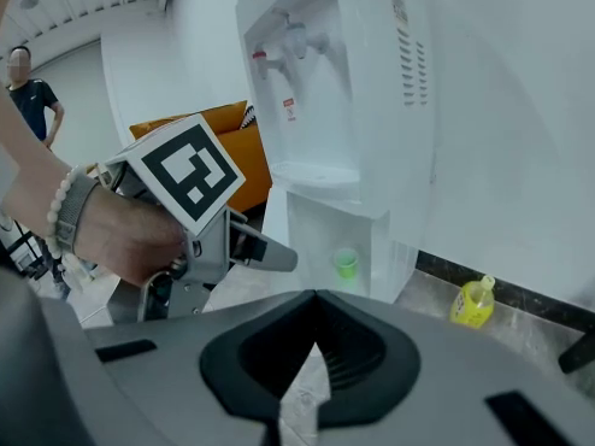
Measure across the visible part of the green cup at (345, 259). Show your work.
Actual size ≈ 9.4 cm
Opposite edges: (345, 248), (345, 279)
Size in pixels = 279 − 248 = 31 px
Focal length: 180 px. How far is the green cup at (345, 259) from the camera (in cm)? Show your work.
Distance from the camera = focal length × actual size ÷ size in pixels = 180 × 9.4 ÷ 31 = 54.6 cm
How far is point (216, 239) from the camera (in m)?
0.116
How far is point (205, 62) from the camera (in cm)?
107.0
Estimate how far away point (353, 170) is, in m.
0.282
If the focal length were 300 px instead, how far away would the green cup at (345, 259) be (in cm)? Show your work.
Distance from the camera = focal length × actual size ÷ size in pixels = 300 × 9.4 ÷ 31 = 91.0 cm
